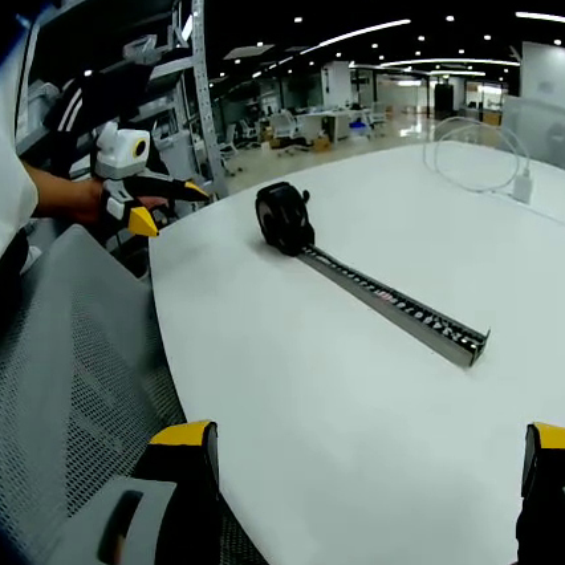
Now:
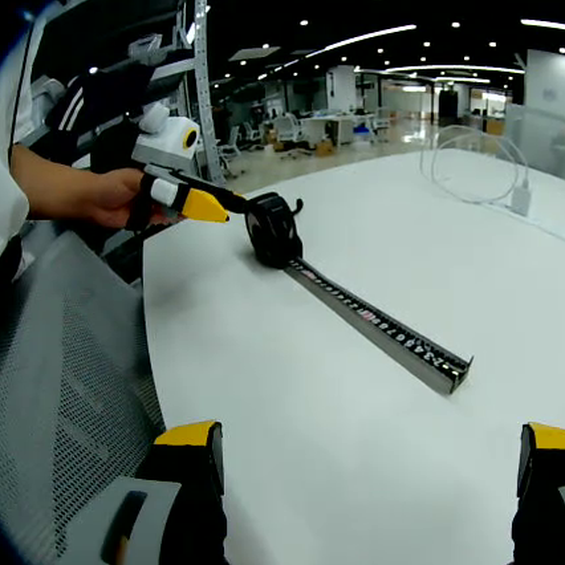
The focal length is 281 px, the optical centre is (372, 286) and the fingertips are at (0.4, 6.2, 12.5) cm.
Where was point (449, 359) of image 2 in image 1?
[467, 334]
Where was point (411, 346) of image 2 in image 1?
[430, 323]
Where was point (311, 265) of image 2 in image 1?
[324, 251]
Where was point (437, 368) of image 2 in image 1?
[456, 342]
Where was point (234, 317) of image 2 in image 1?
[250, 304]
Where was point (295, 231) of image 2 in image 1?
[306, 219]
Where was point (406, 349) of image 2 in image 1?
[425, 326]
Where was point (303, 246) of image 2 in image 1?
[314, 233]
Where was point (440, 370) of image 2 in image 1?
[460, 344]
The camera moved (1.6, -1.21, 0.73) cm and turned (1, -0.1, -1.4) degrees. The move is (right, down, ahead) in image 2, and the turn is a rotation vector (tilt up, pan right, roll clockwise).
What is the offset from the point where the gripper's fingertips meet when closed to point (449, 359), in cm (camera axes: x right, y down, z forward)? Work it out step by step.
Same point in image 1: (467, 334)
Lens distortion: small
Corrected for the turn = (467, 334) rotated by (-1, 0.1, 1.4) degrees = (467, 341)
Disparity in x = 467 - 449 = 18 px
Pixels from centre = 467 - 372 = 95 px
Depth = (focal length × move right - pixels from centre × move ahead) / disparity = (281 × 1.6 - 95 × 0.73) / 18 = (449.6 - 69.35) / 18 = 380.25 / 18 = 21.1 cm
Right of the camera ≈ 6.1 cm
Down from the camera ≈ 5.8 cm
From the fingertips = (right, down, depth) - fingertips = (6.1, 5.8, 21.1) - (0.4, 6.2, 12.5) = (5.7, -0.4, 8.6) cm
Would the fingertips close on that exact spot? no
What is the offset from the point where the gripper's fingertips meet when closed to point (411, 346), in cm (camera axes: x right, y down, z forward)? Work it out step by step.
Same point in image 1: (430, 323)
Lens distortion: small
Corrected for the turn = (430, 323) rotated by (-1, 0.1, 1.4) degrees = (430, 329)
Disparity in x = 430 - 411 = 19 px
Pixels from centre = 430 - 372 = 58 px
Depth = (focal length × move right - pixels from centre × move ahead) / disparity = (281 × 1.6 - 58 × 0.73) / 19 = (449.6 - 42.34) / 19 = 407.26 / 19 = 21.4 cm
Right of the camera = (x - centre x) × depth / focal length = (411 - 372) × 21.4 / 281 = 3.0 cm
Down from the camera = (y - centre y) × depth / focal length = (346 - 286) × 21.4 / 281 = 4.6 cm
From the fingertips = (right, down, depth) - fingertips = (3.0, 4.6, 21.4) - (0.4, 6.2, 12.5) = (2.6, -1.6, 8.9) cm
Would the fingertips close on that exact spot? no
